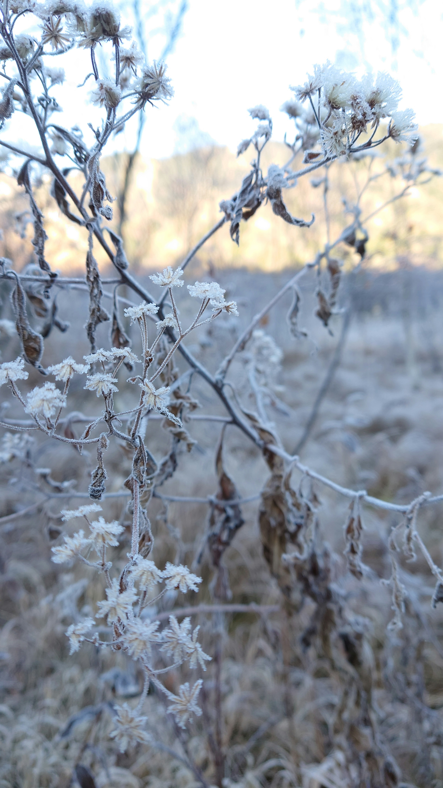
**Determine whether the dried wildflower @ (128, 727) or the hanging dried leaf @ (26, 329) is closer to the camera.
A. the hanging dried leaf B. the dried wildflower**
B.

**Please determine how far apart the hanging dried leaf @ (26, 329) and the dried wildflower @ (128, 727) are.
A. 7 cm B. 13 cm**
B.

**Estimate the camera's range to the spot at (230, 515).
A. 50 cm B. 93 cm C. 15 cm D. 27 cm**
D.

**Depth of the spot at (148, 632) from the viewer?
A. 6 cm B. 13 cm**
B.

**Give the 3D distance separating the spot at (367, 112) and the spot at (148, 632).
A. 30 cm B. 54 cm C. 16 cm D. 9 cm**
C.

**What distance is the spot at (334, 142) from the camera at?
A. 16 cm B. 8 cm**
A.

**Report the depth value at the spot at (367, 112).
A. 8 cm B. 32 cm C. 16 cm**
C.

